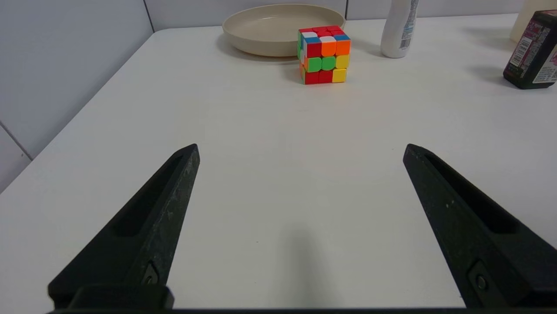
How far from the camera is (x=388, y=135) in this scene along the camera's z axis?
0.290 metres

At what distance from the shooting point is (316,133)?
29.9cm

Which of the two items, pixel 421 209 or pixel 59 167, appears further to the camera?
pixel 59 167

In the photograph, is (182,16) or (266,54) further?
(182,16)

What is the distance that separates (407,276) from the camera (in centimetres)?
18.4

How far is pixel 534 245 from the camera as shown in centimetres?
7.1

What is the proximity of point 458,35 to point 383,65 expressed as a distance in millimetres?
201

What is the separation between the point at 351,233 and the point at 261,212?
72 millimetres

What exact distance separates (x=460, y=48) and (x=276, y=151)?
38.5 cm

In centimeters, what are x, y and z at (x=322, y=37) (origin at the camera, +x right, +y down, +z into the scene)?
(5.6, -15.3, 35.2)

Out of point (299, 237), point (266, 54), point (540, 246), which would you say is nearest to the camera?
point (540, 246)

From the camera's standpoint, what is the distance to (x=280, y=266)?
0.635 feet

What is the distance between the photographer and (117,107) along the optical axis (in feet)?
1.175

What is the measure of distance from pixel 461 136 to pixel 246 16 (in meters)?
0.441

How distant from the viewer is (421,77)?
1.250 feet

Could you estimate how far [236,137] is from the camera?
300 mm

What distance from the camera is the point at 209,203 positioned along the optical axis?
0.237 metres

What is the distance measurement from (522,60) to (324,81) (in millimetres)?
237

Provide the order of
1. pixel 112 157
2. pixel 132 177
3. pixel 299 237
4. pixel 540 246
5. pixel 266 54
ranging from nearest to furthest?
pixel 540 246 → pixel 299 237 → pixel 132 177 → pixel 112 157 → pixel 266 54

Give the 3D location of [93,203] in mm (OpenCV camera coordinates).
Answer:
(-160, 39, 242)

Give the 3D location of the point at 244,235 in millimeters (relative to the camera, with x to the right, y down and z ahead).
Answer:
(-26, 58, 213)

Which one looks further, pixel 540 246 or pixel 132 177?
pixel 132 177

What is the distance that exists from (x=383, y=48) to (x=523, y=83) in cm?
18.4
